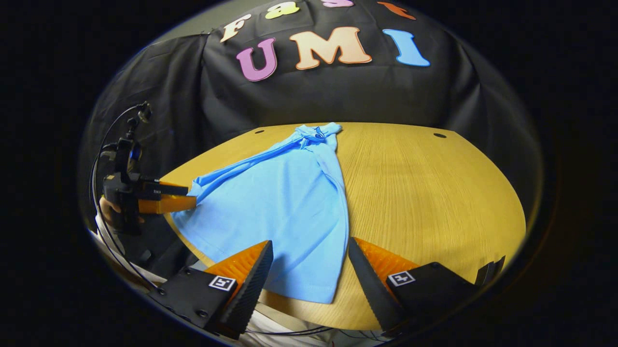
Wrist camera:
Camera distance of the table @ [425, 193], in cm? About 18.9 cm.
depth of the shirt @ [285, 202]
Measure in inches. About 8.7 in.
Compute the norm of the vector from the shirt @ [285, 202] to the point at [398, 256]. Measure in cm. About 17.1 cm.
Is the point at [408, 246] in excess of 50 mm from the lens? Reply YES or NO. YES.
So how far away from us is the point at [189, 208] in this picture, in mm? About 209 mm.
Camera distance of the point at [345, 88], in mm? About 573 mm.
